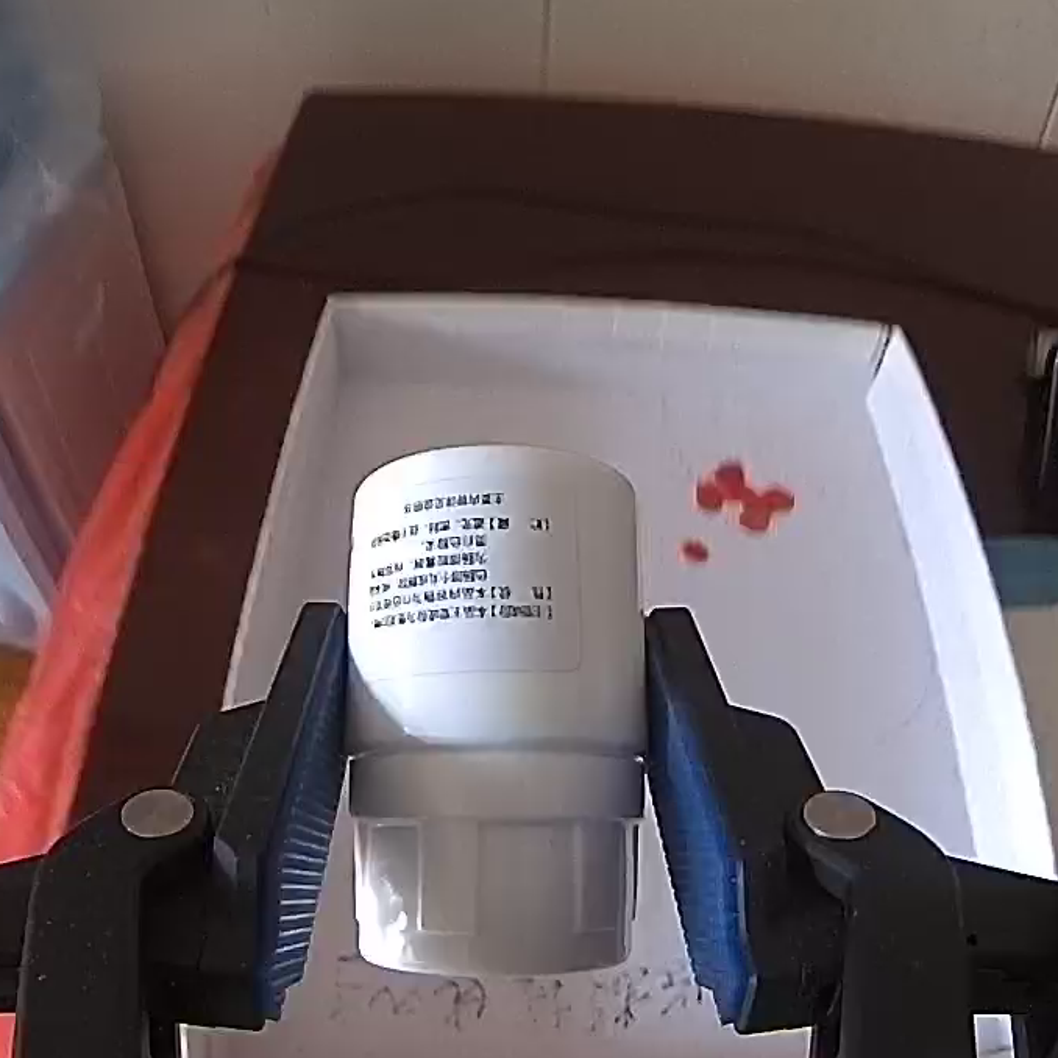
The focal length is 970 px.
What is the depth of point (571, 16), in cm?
60.6
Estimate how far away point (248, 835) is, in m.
0.07
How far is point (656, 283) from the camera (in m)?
0.47
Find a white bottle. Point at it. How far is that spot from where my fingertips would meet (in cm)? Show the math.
Where the fingertips would meet: pixel (488, 660), depth ≈ 13.1 cm
White bottle: pixel (489, 575), depth ≈ 10.0 cm
Forward = object depth − fingertip depth = 10.0 − 13.1 = -3.1 cm
Right of the fingertips ≈ 0.0 cm
Down from the fingertips ≈ -1.7 cm
Total distance = √(forward² + right² + down²) = √((-3.1)² + 0.0² + (-1.7)²) = 3.5 cm
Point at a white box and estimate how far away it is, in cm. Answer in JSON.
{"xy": [862, 624], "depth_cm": 33.3}
